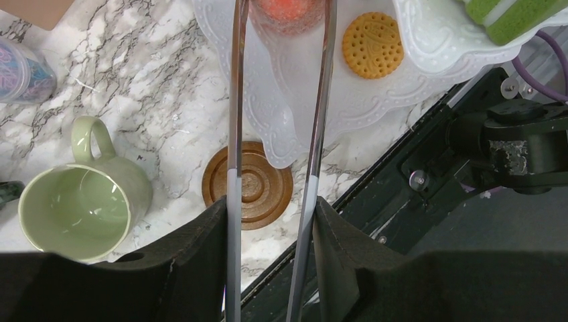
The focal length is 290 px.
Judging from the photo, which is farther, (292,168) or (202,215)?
(292,168)

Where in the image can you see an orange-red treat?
[288, 8]

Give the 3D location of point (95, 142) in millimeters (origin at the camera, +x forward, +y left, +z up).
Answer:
(303, 202, 23)

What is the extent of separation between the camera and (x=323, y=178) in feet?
1.24

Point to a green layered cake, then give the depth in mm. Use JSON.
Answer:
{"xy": [512, 13], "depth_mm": 86}

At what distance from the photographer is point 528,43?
397 millimetres

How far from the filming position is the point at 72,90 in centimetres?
30.8

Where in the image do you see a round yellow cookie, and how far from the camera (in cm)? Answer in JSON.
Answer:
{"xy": [372, 45], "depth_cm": 21.3}

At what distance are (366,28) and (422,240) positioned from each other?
32.8 centimetres

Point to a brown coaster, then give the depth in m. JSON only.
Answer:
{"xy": [258, 188], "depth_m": 0.357}

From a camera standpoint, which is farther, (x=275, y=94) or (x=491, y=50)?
(x=275, y=94)

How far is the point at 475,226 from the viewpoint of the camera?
1.426 ft

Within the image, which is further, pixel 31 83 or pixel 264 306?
pixel 264 306

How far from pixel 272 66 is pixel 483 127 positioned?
272 mm

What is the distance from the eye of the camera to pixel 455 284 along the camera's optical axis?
0.109 ft

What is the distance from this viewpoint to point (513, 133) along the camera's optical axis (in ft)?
0.90

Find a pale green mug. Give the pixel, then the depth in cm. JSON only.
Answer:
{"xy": [77, 208], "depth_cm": 30.0}

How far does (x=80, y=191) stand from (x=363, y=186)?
0.34 metres

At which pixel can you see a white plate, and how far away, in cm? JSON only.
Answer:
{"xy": [348, 94], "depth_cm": 22.2}

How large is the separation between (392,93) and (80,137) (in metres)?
0.26

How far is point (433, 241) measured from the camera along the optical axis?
1.392 feet

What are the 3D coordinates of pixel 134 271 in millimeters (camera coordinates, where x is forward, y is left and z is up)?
(50, 26, -19)

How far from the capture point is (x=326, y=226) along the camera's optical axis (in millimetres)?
104
